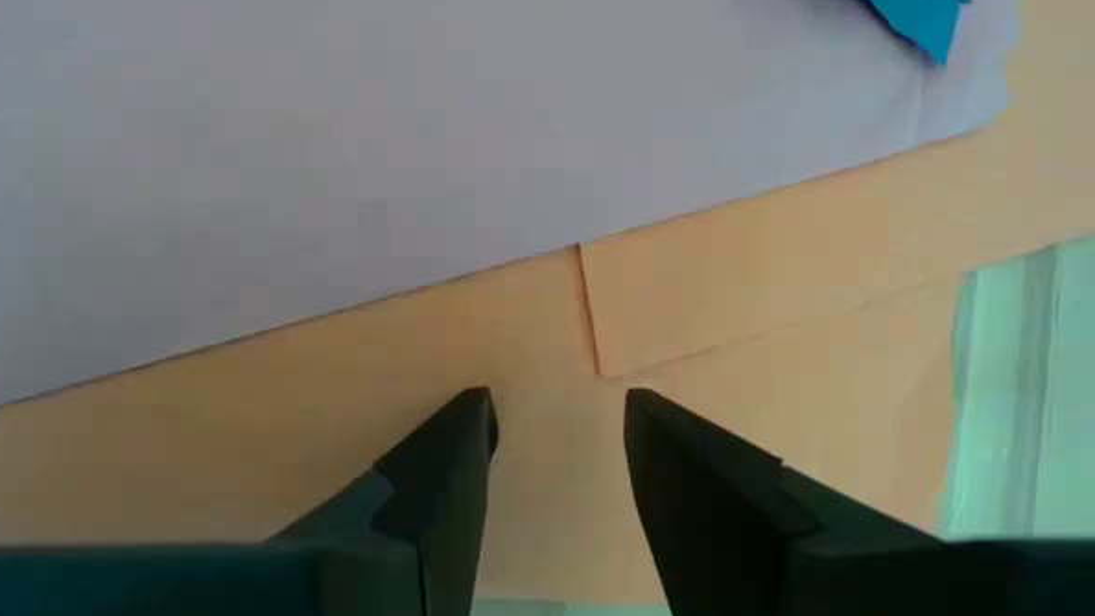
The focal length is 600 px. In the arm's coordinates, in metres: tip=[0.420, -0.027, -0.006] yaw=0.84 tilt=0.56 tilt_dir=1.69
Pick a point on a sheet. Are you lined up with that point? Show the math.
Sheet: pixel (434, 122)
Where the gripper would land: (546, 422)
Error right in the picture ≈ -0.025 m
Error up in the picture ≈ 0.053 m
Picture right, in the arm's axes = (cos(yaw), sin(yaw)) = (cos(0.84), sin(0.84)) = (0.667, 0.745)
Picture up, in the arm's axes = (-sin(yaw), cos(yaw)) = (-0.745, 0.667)
Move = error right · picture right + error up · picture up = -0.025 · (0.667, 0.745) + 0.053 · (-0.745, 0.667) = (-0.056, 0.017) m
New position = tip + move = (0.420, -0.027) + (-0.056, 0.017) = (0.364, -0.010) m
Distance to move = √((-0.056)² + 0.017²) = 0.059 m
Lined up (within 0.02 m)? 0.059 ≥ 0.02, so no
